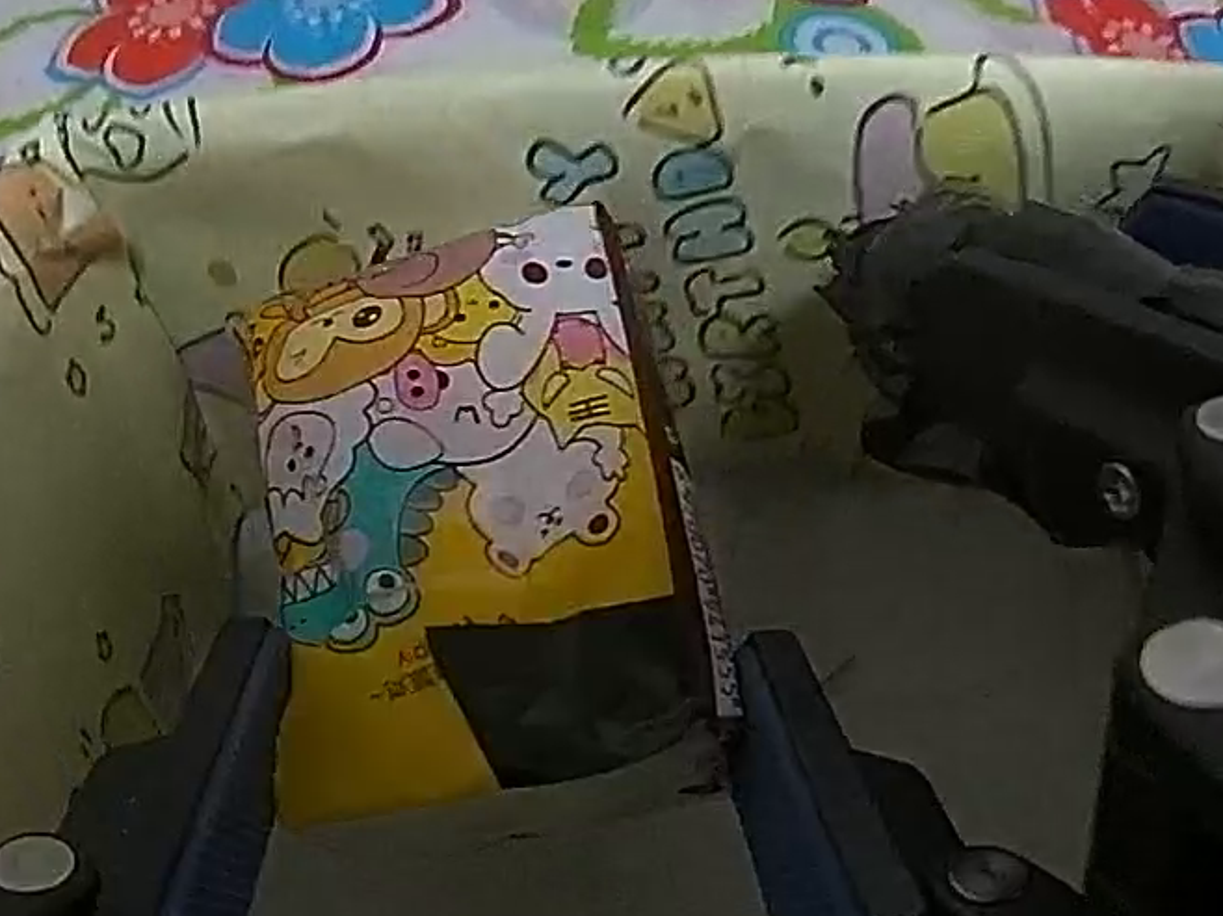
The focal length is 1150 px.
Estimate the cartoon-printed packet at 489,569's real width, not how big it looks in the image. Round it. about 4 centimeters
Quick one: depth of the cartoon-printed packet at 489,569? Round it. about 12 centimeters
